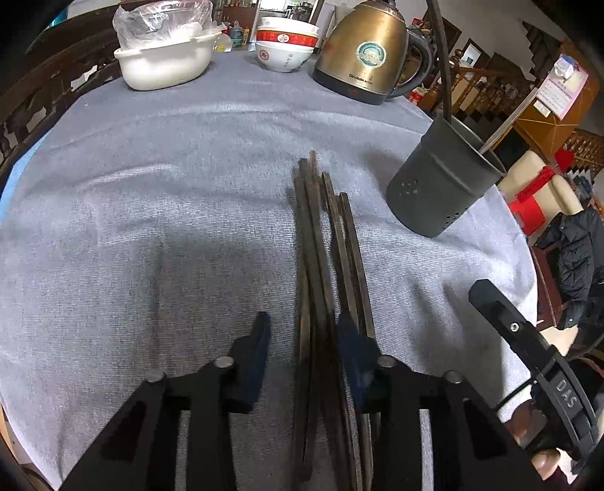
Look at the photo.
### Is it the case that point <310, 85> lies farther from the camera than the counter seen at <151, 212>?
yes

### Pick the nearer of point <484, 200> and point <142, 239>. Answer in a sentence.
I'd say point <142, 239>.

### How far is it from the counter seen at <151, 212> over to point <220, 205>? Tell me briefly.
Straight line: 54mm.

